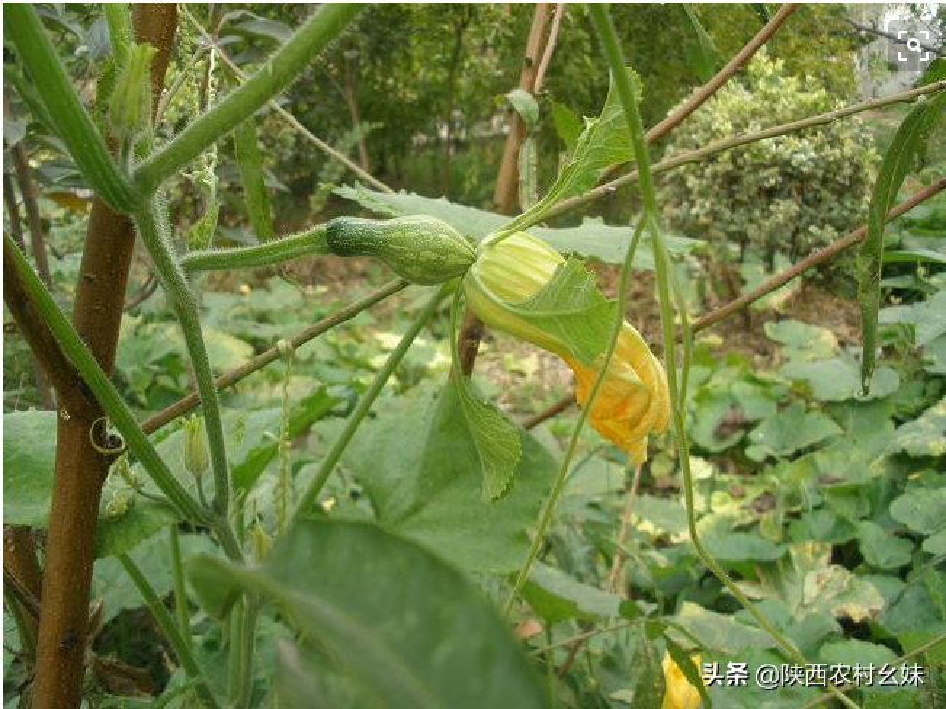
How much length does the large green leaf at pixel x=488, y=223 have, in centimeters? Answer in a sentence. The longest visible dimension of the large green leaf at pixel x=488, y=223 is 21.6 cm.
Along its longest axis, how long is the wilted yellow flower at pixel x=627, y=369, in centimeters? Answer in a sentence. The maximum extent of the wilted yellow flower at pixel x=627, y=369 is roughly 12.9 cm.
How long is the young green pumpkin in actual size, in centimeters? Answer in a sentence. The estimate for the length of the young green pumpkin is 7.4 cm.
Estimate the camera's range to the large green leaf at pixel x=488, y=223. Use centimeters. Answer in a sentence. The camera's distance to the large green leaf at pixel x=488, y=223 comes out to 87.2 cm.
